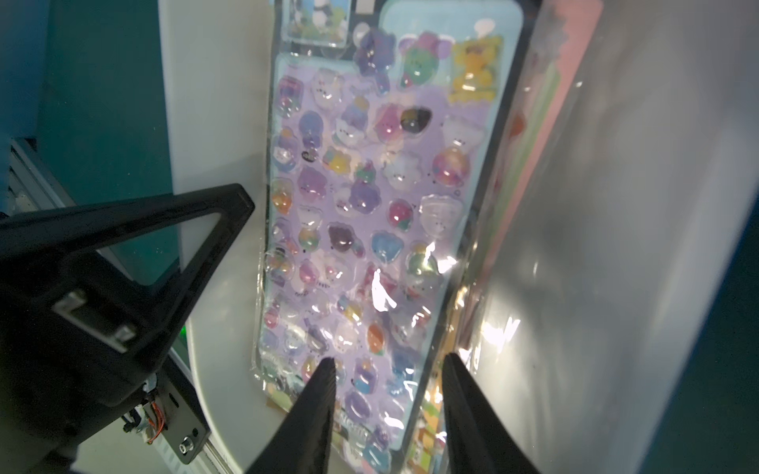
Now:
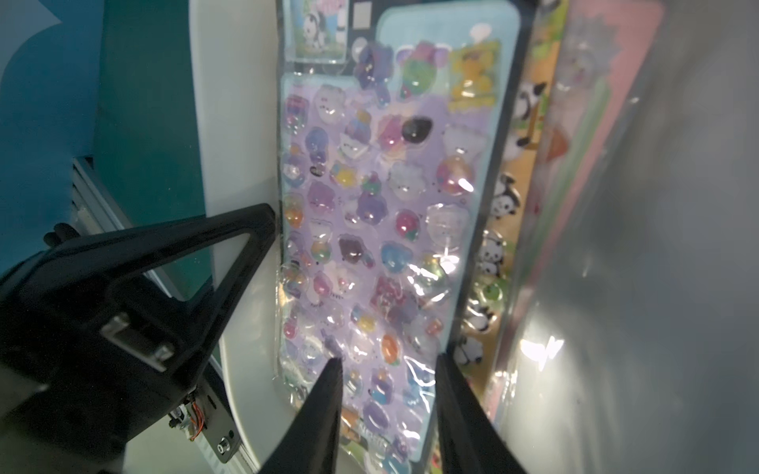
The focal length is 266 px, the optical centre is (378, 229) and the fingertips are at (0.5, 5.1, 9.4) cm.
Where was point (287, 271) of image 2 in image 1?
[271, 258]
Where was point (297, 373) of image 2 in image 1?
[276, 364]
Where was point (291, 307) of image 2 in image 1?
[274, 296]
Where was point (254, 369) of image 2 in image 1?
[225, 356]
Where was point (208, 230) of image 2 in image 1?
[176, 208]
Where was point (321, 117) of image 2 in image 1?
[317, 101]
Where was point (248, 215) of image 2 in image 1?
[218, 194]
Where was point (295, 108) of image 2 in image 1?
[289, 89]
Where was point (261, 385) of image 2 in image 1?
[235, 375]
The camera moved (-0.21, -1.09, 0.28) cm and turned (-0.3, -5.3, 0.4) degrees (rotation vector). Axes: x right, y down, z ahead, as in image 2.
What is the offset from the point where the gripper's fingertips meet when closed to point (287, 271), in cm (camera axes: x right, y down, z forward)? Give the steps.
In image 1: (271, 258)
Lens distortion: small, but non-square pixels can throw off triangulation
Depth ≈ 14.0 cm
Right of the camera = (x − centre x) × depth / focal length = (287 − 378) × 14.0 / 266 = -4.8 cm
Down from the camera = (y − centre y) × depth / focal length = (271 − 229) × 14.0 / 266 = 2.2 cm
Offset = (right, down, depth) − fingertips = (-4.8, 2.2, 14.0) − (0.5, 5.1, 9.4) = (-5.3, -2.9, 4.6) cm
Is that point where the fingertips would close? no
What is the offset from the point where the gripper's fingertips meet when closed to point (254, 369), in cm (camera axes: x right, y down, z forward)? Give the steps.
In image 1: (225, 356)
Lens distortion: small
With the camera's turn undone = (225, 356) rotated by (0.3, 5.3, -0.4) degrees = (257, 349)
Disparity in y = 349 − 369 = -20 px
Pixels from centre = 349 − 229 = 120 px
Depth = (focal length × move down − pixels from centre × move ahead) / disparity = (266 × (-1.09) − 120 × 0.28) / (-20) = (-289.94 − 33.6) / (-20) = -323.54 / (-20) = 16.2 cm
Right of the camera ≈ -7.6 cm
Down from the camera ≈ 8.0 cm
Offset = (right, down, depth) − fingertips = (-7.6, 8.0, 16.2) − (0.5, 5.1, 9.4) = (-8.1, 2.9, 6.8) cm
Is that point where the fingertips would close? no
